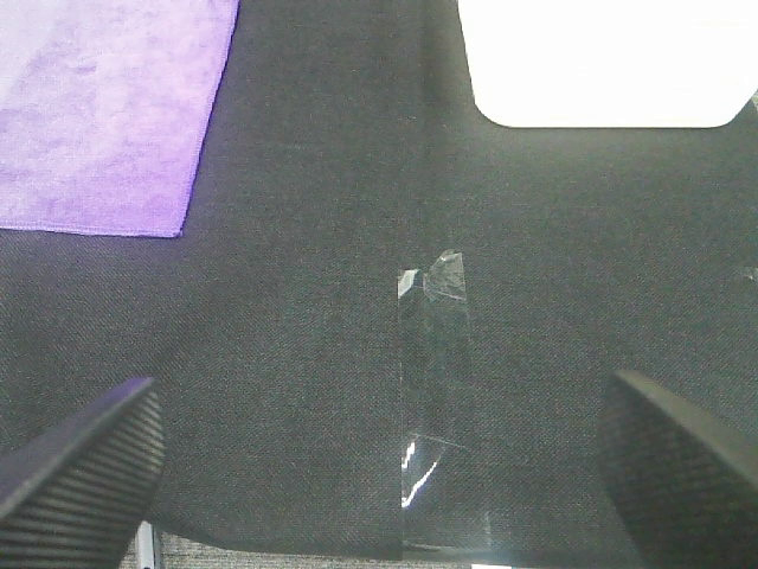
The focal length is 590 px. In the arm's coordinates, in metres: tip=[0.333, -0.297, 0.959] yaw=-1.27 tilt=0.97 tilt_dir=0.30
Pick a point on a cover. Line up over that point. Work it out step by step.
Cover: pixel (437, 402)
Where the gripper would land: below the image
Error right in the image ≈ 0.040 m
Error up in the image ≈ 0.086 m
Image right, in the arm's axes = (cos(yaw), sin(yaw)) = (cos(-1.27), sin(-1.27)) = (0.296, -0.955)
Image up, in the arm's axes = (-sin(yaw), cos(yaw)) = (0.955, 0.296)
Move = error right * image right + error up * image up = 0.040 * (0.296, -0.955) + 0.086 * (0.955, 0.296) = (0.094, -0.013) m
Target = tip + move = (0.333, -0.297) + (0.094, -0.013) = (0.427, -0.310) m
Distance to move = sqrt(0.094^2 + (-0.013)^2) = 0.095 m
Lined up before moving (within 0.02 m)? 0.095 >= 0.02, so no
